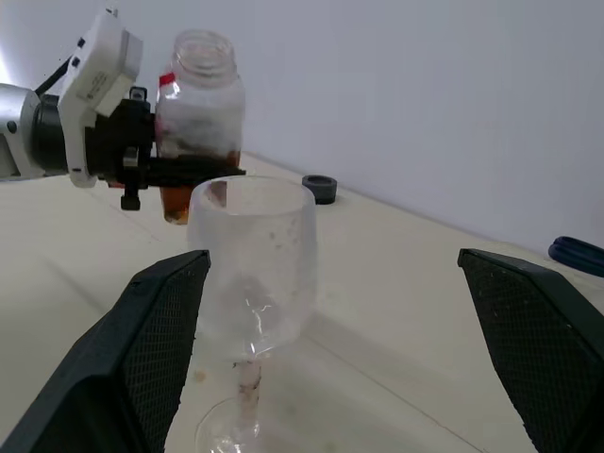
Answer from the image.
**Question:** Find a bottle and give the pixel.
**Answer:** column 197, row 105

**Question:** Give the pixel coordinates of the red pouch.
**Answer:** not found

**Question:** Locate a black round cap with one point.
**Answer:** column 319, row 186

